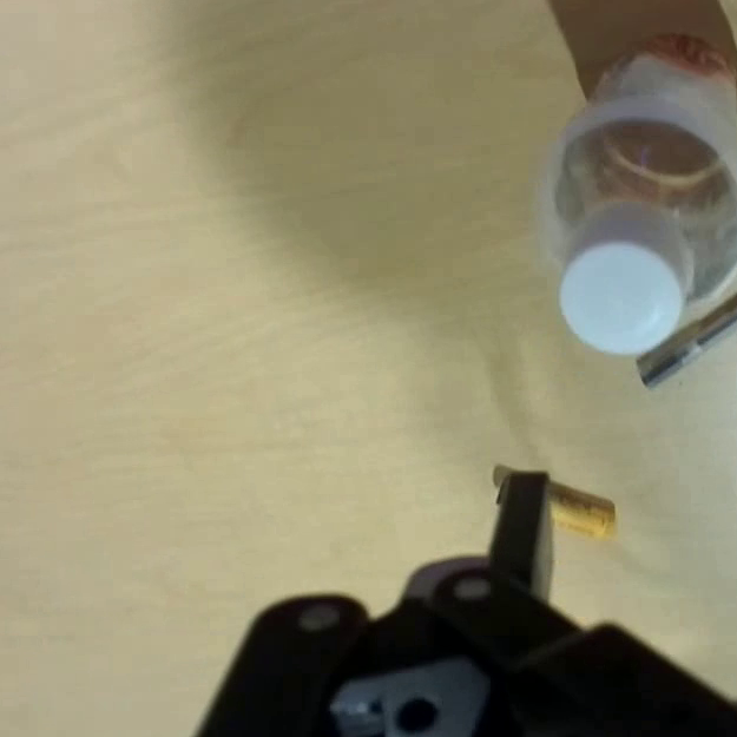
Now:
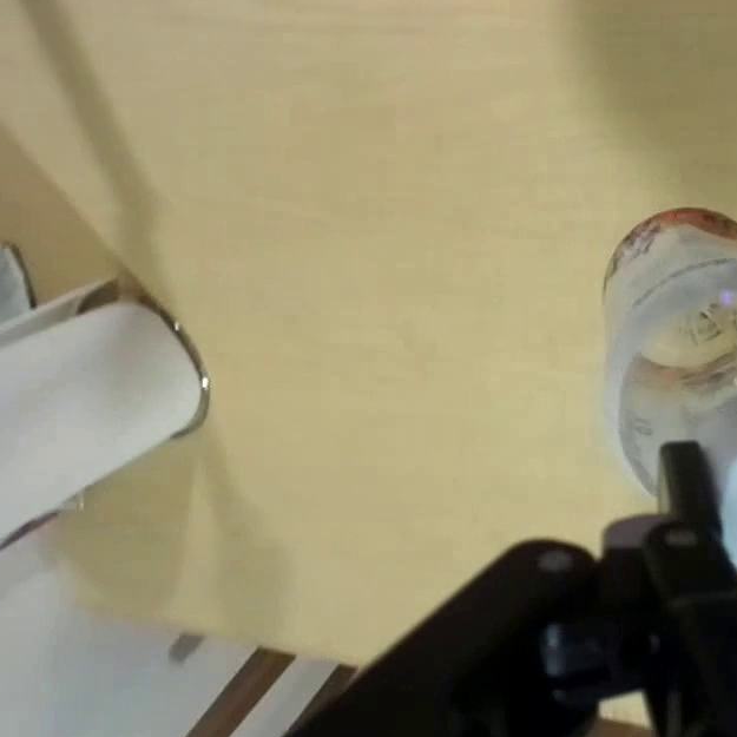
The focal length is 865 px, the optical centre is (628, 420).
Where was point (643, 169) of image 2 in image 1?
[380, 346]
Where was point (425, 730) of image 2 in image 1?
on the gripper
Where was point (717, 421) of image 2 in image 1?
moved
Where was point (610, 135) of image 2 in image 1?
[326, 320]
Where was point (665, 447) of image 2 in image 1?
moved
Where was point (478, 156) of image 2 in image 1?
[172, 374]
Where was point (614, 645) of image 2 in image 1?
on the gripper
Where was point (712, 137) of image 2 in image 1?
[451, 300]
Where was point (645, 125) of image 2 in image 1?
[365, 302]
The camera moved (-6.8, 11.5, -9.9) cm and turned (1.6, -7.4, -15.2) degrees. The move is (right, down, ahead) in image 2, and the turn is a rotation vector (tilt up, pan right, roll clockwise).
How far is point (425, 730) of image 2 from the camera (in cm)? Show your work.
Same point in image 1: it moves with the camera, so can't triangulate
Depth by eye ≈ 8.9 cm
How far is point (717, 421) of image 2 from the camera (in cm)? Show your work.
Same point in image 1: it moved, so can't triangulate
Depth by eye ≈ 16.6 cm
